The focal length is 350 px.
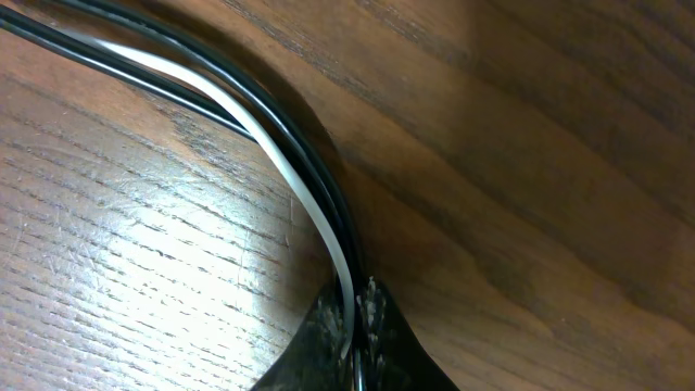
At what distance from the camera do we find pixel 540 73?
87mm

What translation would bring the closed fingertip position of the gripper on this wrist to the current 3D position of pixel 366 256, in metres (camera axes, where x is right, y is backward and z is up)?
(0.006, -0.001, 0.018)

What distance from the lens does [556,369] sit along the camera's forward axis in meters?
0.105

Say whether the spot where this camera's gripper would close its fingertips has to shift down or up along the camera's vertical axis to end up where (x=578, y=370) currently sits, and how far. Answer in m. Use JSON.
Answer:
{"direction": "down", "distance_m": 0.019}

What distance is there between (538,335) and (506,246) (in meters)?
0.030

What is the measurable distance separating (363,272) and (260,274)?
0.028 m

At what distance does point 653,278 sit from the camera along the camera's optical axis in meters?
0.100

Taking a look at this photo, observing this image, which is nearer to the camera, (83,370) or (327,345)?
(327,345)

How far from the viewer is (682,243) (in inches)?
3.87

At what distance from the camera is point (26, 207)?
0.295 feet

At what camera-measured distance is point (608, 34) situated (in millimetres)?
86

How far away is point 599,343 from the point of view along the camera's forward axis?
0.341ft

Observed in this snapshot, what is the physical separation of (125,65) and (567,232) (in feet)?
0.398

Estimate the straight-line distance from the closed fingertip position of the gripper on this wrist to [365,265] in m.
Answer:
0.017

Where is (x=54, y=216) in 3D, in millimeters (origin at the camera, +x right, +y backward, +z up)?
(-75, -91, -6)

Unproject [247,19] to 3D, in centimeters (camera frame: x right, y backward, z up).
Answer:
(-2.3, -8.3, 4.1)

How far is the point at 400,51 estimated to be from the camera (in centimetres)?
8.5

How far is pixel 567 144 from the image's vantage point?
9.1 centimetres

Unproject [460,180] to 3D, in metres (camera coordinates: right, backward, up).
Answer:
(0.030, -0.092, 0.003)

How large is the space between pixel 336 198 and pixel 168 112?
47 millimetres

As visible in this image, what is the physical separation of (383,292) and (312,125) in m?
0.047

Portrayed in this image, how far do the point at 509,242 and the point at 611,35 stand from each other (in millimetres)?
57

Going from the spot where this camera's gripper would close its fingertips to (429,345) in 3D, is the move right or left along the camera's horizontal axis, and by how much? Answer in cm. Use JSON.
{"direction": "right", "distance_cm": 2.5}
